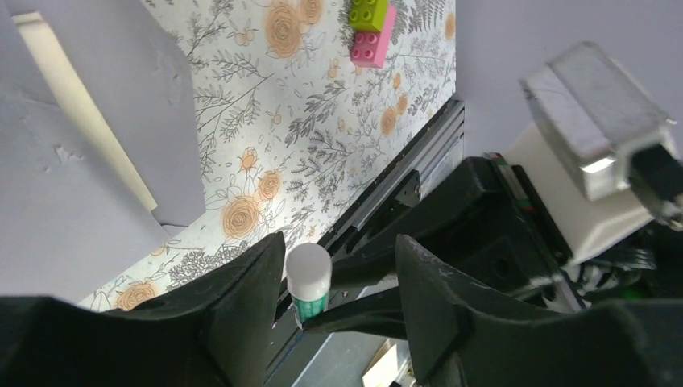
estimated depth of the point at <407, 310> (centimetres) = 11.0
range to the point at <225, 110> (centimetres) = 28.0
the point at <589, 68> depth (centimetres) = 10.7
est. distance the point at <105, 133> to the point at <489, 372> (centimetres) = 24.4
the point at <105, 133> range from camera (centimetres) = 21.5
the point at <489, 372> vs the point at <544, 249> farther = point at <544, 249>
